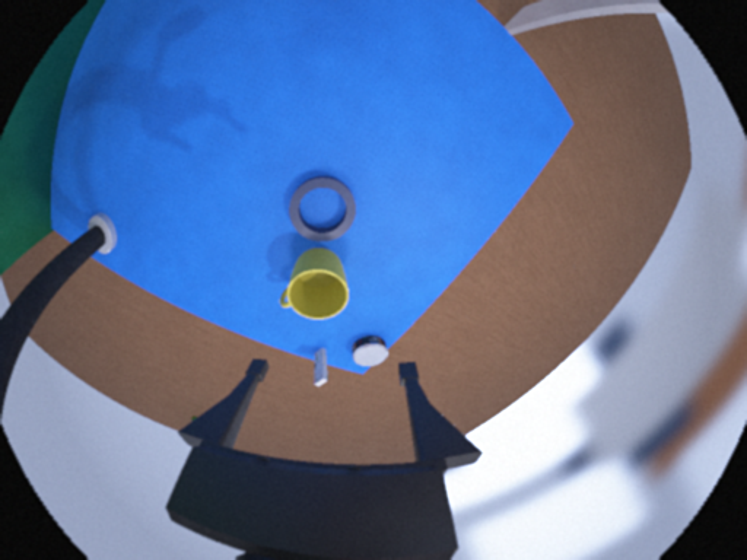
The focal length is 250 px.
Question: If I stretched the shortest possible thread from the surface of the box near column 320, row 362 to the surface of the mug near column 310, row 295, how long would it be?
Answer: 172 millimeters

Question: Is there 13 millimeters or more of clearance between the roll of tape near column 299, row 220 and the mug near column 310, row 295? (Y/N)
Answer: Y

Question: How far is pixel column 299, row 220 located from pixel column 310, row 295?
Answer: 145 millimeters

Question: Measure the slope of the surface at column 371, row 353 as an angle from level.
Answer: 1 deg

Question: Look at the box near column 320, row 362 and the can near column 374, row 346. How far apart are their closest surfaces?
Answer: 62 millimeters

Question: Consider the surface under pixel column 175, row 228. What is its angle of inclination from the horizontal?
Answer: 0 deg

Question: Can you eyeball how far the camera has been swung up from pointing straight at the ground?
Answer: 35 deg

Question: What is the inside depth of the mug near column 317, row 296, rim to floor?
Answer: 82 millimeters

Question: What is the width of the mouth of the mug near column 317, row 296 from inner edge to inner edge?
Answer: 92 millimeters

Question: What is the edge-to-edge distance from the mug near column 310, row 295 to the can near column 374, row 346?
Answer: 160 millimeters

